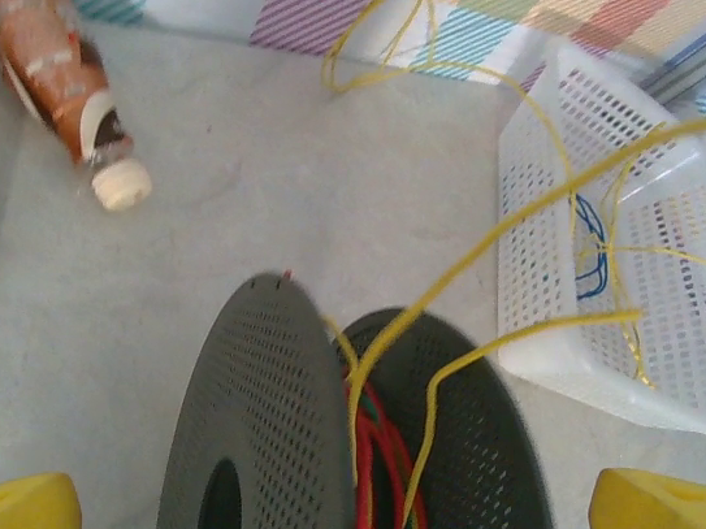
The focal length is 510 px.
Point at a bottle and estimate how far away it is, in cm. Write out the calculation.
Position in the image: (31, 37)
Edge pixels: (26, 109), (101, 60)
Apparent size = √((101 − 26)² + (109 − 60)²) = 90 px
Actual size ≈ 5.2 cm
Distance from the camera = focal length × actual size / apparent size = 510 × 5.2 / 90 = 29.5 cm
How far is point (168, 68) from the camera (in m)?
0.377
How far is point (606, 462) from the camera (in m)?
0.458
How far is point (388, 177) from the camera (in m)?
0.451
